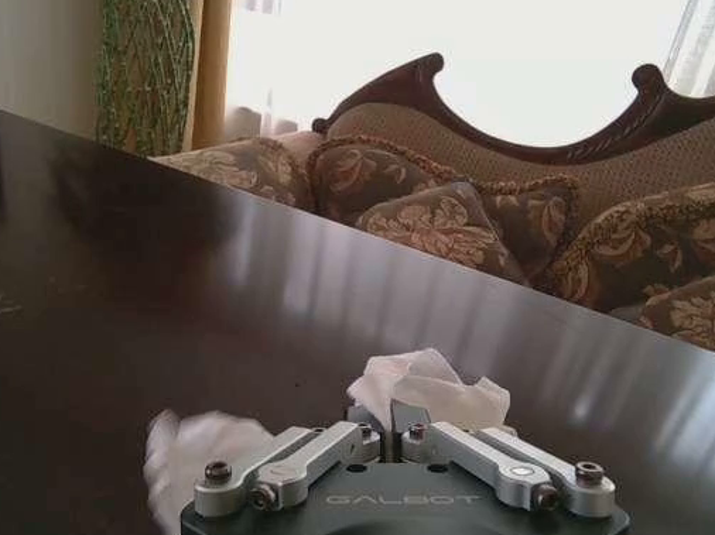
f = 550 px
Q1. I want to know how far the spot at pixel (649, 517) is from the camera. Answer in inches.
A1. about 8.2 in

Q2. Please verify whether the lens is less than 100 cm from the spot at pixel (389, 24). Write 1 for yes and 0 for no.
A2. 0

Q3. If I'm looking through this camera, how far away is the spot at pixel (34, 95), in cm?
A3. about 237.0 cm

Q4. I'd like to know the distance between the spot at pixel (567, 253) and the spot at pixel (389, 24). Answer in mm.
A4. about 1302 mm

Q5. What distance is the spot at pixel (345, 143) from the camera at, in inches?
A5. about 59.2 in

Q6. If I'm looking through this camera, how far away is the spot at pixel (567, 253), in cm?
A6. about 131.2 cm

